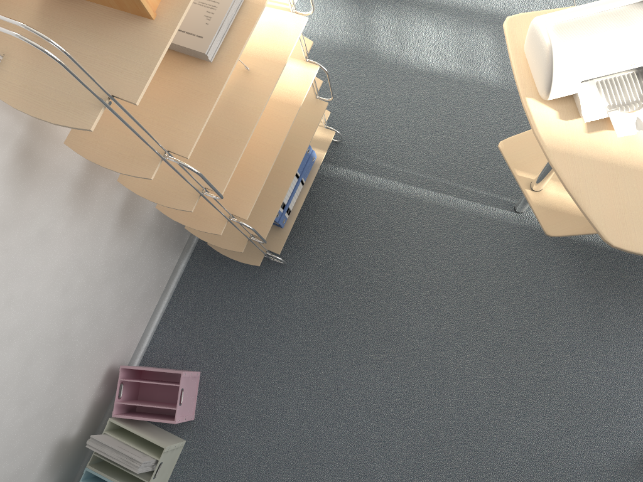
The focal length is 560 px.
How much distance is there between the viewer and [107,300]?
1919 millimetres

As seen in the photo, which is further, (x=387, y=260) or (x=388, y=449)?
(x=387, y=260)

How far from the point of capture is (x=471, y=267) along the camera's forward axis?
2189 mm

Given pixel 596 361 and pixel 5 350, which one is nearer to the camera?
pixel 5 350

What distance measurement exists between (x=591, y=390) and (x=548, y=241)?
57 cm

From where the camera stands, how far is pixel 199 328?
2271mm

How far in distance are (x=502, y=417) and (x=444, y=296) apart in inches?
19.2

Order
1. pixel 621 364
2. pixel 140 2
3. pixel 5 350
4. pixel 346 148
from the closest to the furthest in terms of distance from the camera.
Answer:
pixel 140 2 → pixel 5 350 → pixel 621 364 → pixel 346 148

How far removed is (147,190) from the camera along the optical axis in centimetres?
147

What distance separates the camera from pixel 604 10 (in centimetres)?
143

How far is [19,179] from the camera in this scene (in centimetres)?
134

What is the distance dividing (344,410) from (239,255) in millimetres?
719

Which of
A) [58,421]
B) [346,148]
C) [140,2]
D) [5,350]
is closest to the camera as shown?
[140,2]

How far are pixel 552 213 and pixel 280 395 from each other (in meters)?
1.21

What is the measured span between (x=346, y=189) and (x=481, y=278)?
653mm

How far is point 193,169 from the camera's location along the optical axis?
1.23 m

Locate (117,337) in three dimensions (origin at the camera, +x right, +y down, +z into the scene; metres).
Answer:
(-0.76, 0.36, 2.08)

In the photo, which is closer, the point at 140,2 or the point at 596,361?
the point at 140,2

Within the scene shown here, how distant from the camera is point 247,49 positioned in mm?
1531

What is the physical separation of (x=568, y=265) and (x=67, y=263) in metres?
1.77

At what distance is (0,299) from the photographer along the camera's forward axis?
4.70 feet

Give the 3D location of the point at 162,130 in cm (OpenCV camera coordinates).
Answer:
(-35, -24, 122)

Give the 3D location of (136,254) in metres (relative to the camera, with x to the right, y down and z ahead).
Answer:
(-0.66, 0.05, 1.98)
